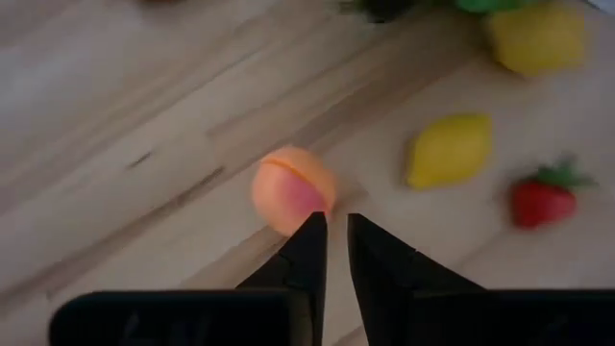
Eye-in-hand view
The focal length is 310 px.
Counting pixel columns from the left edge, does the yellow lemon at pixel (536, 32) come before the middle column?
no
Suppose a toy car drives from the red strawberry at pixel (543, 200) straight to the photo's right side. Does it have to cross the middle of the photo?
no
If the yellow lemon were moved to the opposite side of the gripper, would it then be to the left of the gripper from the camera's view?
yes
